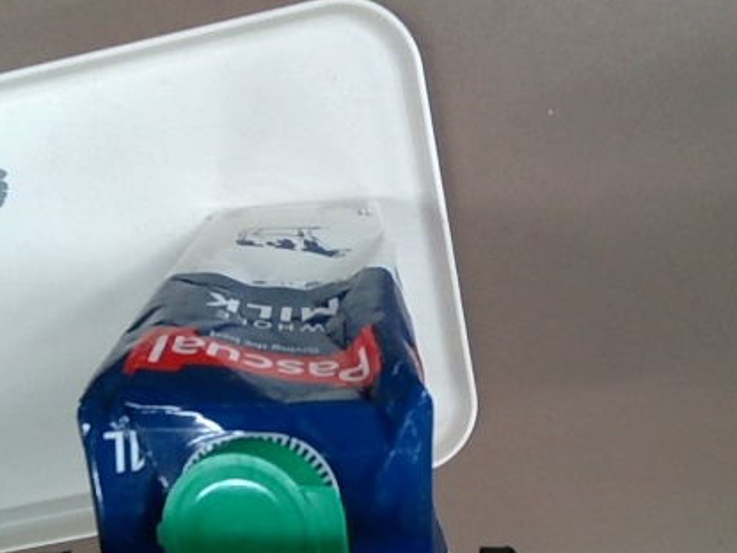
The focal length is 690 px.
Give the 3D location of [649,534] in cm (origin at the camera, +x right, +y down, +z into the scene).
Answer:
(14.7, 13.6, 36.3)

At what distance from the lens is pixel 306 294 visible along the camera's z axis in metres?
0.188

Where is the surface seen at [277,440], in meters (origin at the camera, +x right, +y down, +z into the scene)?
(-0.017, 0.030, 0.123)

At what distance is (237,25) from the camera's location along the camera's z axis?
291 mm

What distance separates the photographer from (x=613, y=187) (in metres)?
0.321

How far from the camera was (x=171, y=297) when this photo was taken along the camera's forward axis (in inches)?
6.92

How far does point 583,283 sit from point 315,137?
142 mm

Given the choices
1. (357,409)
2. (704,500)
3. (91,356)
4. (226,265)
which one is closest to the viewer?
(357,409)

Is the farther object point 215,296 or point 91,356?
point 91,356

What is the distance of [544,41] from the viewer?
1.002ft

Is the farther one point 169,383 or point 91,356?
point 91,356

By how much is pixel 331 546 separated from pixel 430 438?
28mm

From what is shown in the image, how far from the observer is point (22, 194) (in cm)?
29.6

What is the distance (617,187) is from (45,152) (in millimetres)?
255

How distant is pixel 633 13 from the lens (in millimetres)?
305

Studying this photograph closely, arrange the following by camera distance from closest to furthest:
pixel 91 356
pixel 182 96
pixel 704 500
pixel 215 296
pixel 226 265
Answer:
pixel 215 296 → pixel 226 265 → pixel 182 96 → pixel 91 356 → pixel 704 500

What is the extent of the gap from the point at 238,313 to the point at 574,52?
0.692 feet

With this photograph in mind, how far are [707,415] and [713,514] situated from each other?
57mm

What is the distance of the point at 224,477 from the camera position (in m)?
0.113

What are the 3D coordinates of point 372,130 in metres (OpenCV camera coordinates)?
(0.001, -0.063, 0.302)

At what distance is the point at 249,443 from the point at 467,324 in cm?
22.2

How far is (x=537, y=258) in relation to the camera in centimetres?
32.6

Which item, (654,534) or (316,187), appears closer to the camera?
(316,187)
